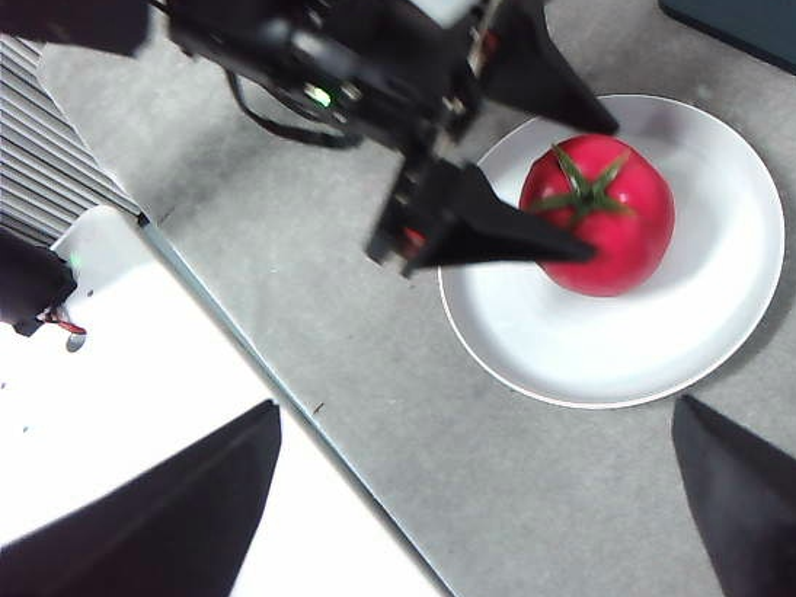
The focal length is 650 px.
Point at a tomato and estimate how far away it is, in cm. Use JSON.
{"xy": [597, 214], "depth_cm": 29.7}
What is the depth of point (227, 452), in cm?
10.0
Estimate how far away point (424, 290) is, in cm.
40.3
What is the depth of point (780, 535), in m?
0.086
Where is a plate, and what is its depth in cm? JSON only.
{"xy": [699, 322], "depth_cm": 33.4}
